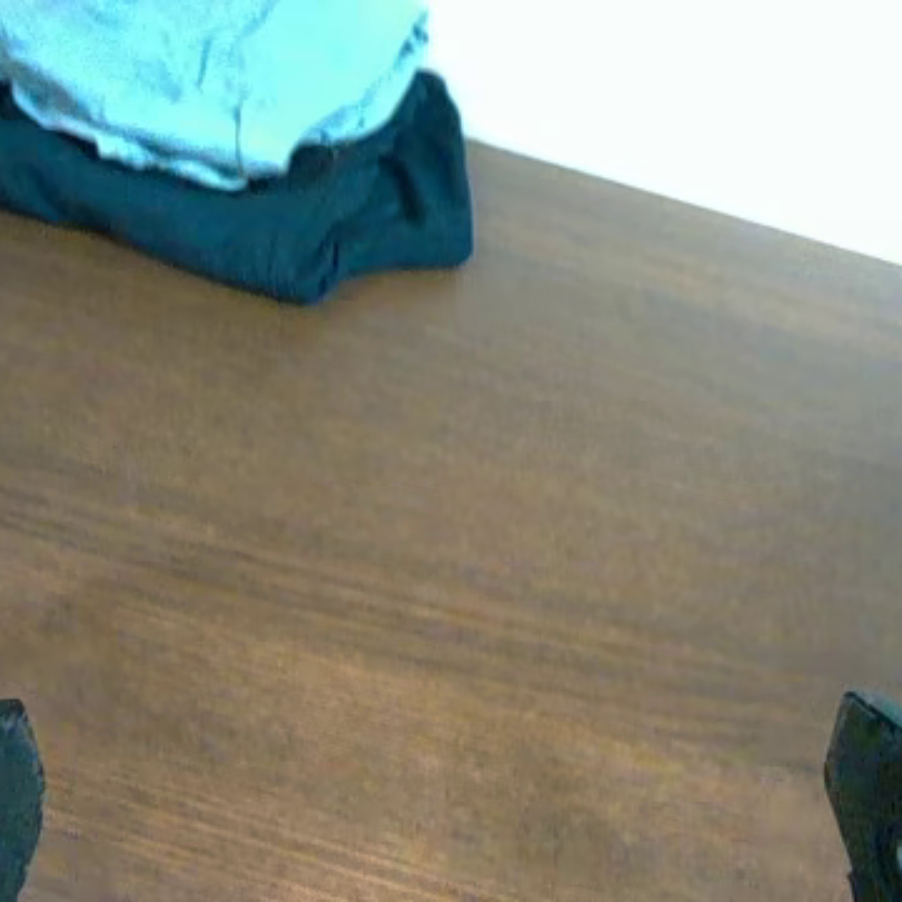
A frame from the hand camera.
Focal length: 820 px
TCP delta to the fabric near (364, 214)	left 4cm / up 0cm / forward 33cm
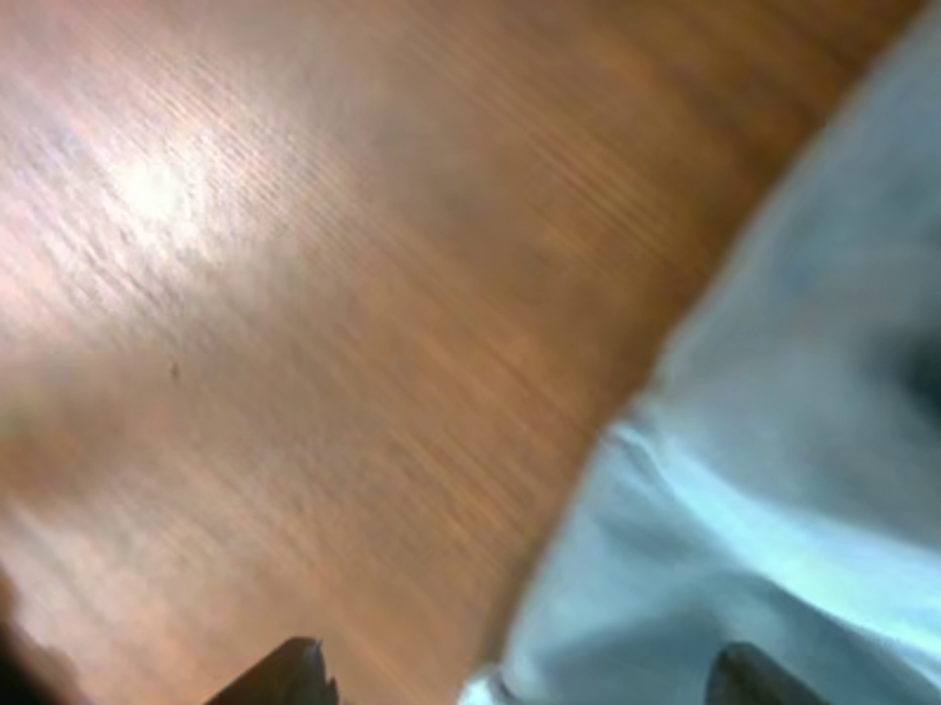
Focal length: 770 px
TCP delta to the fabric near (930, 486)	right 6cm / up 1cm / forward 3cm
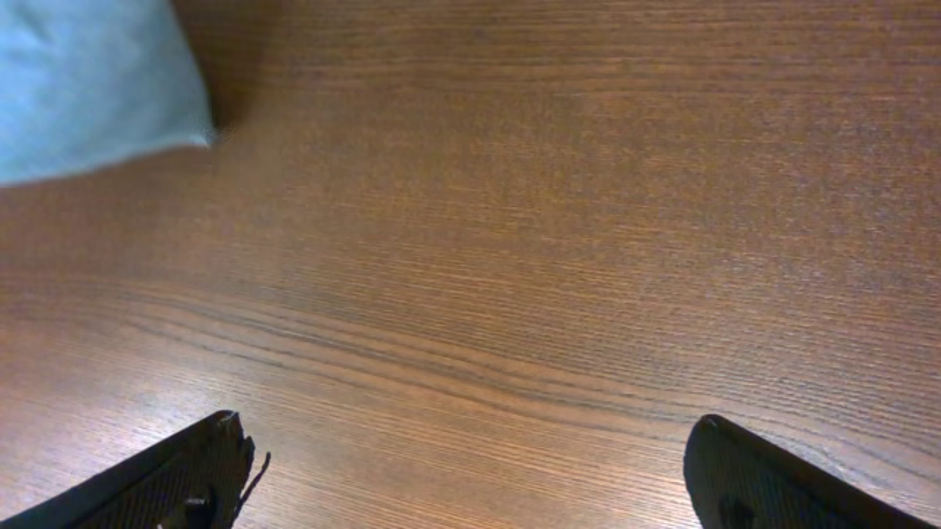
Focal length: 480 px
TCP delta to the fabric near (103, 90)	left 18cm / up 5cm / forward 18cm
